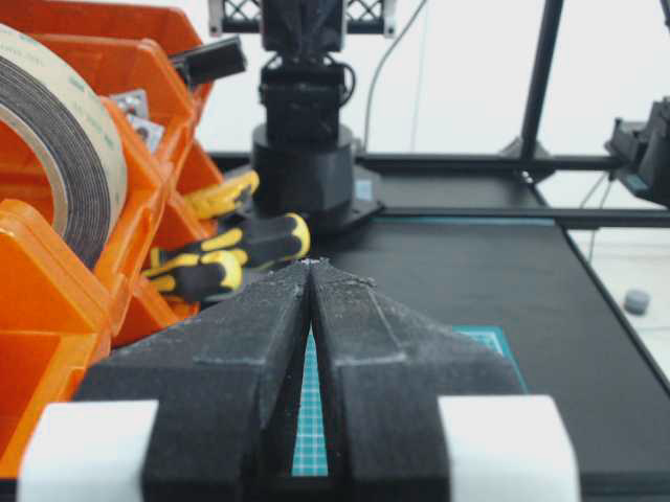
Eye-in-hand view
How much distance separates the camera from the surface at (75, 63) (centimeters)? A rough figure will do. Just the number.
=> 37
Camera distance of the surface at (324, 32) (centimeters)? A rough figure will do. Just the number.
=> 62
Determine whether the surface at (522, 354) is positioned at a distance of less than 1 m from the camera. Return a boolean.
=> True
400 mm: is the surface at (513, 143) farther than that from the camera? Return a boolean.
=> True
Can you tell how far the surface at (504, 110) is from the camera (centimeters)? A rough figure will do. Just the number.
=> 196
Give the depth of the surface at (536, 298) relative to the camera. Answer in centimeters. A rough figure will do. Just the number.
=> 68
